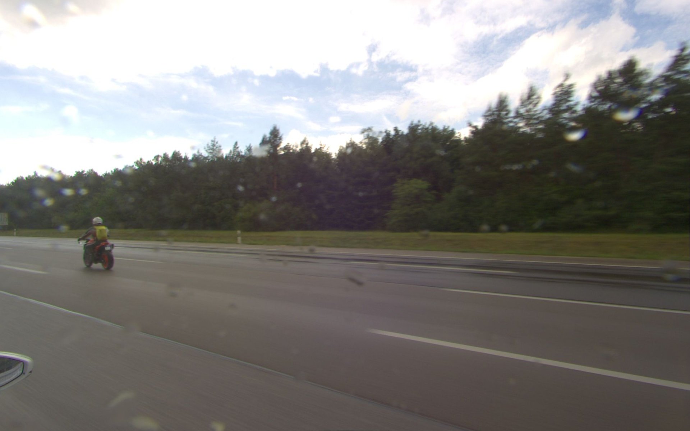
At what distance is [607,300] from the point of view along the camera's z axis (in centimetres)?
697

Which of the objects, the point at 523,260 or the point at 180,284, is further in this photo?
the point at 523,260

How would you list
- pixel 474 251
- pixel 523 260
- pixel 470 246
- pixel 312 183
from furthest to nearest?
pixel 312 183, pixel 470 246, pixel 474 251, pixel 523 260

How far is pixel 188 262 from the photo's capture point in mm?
14253

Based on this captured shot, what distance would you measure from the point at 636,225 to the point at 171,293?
25012mm

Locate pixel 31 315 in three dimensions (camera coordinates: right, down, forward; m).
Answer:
(-5.18, 1.48, 5.81)

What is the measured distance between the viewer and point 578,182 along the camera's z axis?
2697 cm

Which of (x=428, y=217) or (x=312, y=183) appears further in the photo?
(x=312, y=183)

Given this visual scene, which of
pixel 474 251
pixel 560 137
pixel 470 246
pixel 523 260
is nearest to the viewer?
pixel 523 260

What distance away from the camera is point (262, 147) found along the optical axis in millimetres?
41356

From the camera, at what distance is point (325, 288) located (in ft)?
26.8

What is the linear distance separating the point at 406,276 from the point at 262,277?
4.09 metres

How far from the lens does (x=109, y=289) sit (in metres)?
8.03

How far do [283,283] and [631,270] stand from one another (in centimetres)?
1103

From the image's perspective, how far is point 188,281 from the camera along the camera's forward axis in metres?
9.21

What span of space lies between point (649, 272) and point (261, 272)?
12.1 m

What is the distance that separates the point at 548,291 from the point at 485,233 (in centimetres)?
2156

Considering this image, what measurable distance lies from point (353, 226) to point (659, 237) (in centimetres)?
2795

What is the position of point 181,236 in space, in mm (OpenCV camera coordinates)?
(-18549, 1549, 39916)

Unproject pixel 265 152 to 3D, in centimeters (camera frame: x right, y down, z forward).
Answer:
(-943, -789, 4135)

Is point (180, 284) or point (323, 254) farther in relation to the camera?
point (323, 254)

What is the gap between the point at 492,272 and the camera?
1106cm

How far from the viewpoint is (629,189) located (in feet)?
70.3
